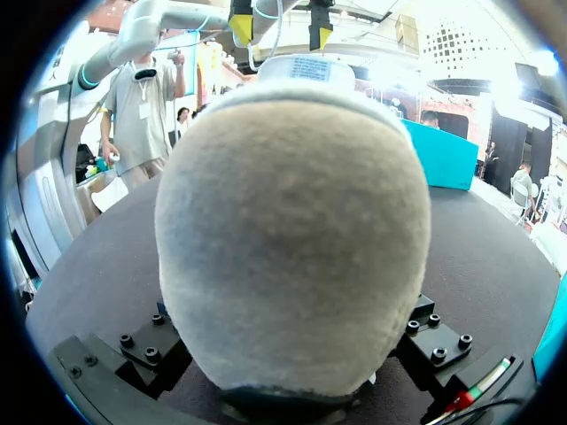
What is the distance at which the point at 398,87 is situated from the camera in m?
4.049

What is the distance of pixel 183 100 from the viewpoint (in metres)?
2.783

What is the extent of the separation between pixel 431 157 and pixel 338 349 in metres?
0.440

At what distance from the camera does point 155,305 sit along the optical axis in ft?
0.350

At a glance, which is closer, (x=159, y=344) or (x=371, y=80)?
(x=159, y=344)

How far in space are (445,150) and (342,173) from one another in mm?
461

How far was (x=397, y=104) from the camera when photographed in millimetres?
3752

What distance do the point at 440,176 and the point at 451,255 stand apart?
0.291m

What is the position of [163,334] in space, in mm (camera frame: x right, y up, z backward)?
(-55, -48, -51)

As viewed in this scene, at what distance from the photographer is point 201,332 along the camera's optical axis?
3.7cm

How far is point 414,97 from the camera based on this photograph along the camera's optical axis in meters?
4.063

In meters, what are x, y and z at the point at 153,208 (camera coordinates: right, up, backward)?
(-0.247, 0.016, -0.254)

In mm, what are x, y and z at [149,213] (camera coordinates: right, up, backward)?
(-243, 7, -238)

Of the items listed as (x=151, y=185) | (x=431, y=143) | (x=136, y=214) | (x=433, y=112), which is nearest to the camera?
(x=136, y=214)

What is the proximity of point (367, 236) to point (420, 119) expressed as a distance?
6432 millimetres

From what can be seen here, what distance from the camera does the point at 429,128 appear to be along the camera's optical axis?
289 mm

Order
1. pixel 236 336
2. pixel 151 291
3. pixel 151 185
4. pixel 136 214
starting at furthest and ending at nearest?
1. pixel 151 185
2. pixel 136 214
3. pixel 151 291
4. pixel 236 336

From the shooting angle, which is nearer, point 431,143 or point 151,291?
point 151,291

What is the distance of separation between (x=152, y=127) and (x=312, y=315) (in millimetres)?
1257

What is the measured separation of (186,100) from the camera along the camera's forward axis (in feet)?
9.366

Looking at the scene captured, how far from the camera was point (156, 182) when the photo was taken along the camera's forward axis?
383 mm

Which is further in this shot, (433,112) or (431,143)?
(433,112)

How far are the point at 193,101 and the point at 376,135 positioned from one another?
4610 mm
